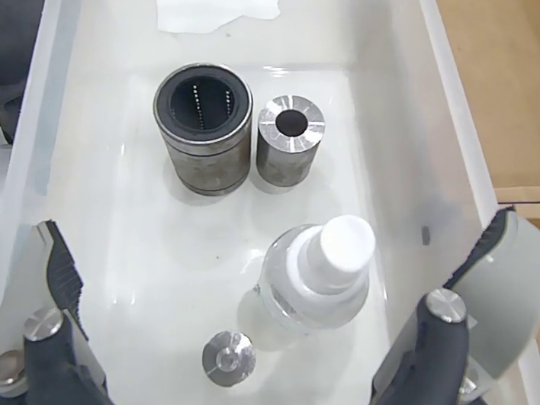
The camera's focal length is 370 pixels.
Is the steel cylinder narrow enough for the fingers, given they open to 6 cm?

Yes

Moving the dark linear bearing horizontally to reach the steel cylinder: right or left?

Right

